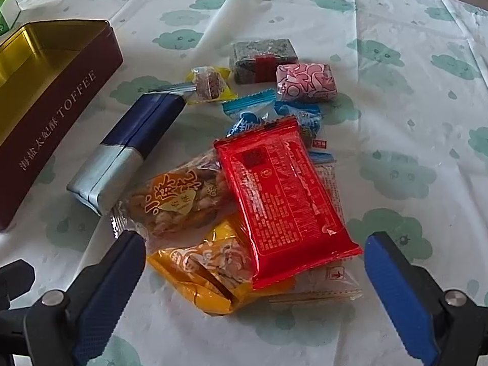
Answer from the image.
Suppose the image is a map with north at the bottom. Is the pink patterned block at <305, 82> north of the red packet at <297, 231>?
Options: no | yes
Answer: no
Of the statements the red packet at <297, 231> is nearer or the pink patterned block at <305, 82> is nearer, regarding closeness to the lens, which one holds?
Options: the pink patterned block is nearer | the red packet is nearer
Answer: the red packet is nearer
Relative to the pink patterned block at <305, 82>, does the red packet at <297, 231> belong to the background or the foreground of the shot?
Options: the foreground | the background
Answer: the foreground
